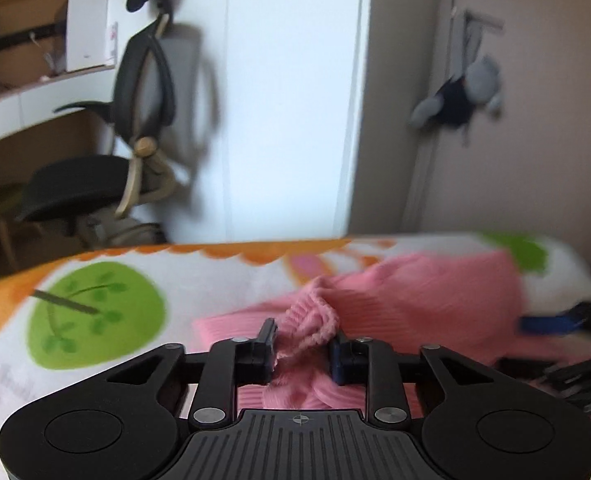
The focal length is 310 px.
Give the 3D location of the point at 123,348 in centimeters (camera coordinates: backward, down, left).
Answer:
(-19.4, 7.9, 12.8)

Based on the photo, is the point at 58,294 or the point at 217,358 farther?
the point at 58,294

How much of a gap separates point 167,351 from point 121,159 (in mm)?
910

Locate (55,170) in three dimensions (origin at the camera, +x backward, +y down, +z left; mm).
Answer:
(-741, -227, 759)

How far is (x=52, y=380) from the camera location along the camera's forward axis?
6.30 inches

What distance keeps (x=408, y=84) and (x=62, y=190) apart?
986 millimetres

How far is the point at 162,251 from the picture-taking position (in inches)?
11.33

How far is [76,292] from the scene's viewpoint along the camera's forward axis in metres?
0.239

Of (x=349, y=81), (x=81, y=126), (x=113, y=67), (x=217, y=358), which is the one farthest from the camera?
(x=81, y=126)

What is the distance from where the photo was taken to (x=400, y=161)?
35.27 inches

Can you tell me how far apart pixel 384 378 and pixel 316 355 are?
0.057 m

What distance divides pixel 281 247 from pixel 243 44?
61.9cm

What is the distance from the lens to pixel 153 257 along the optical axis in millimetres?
281

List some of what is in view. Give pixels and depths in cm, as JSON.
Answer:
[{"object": "bed", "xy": [225, 285], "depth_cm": 25.6}, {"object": "hanging plush toy", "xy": [459, 99], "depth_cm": 79.7}, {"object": "white wardrobe", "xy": [290, 103], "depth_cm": 66.0}, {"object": "pink ribbed garment", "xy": [414, 297], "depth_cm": 17.8}]

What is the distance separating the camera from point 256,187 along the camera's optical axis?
846 mm

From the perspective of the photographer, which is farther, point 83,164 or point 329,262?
point 83,164

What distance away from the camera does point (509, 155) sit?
83.3 cm

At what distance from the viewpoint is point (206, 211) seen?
1.043 metres
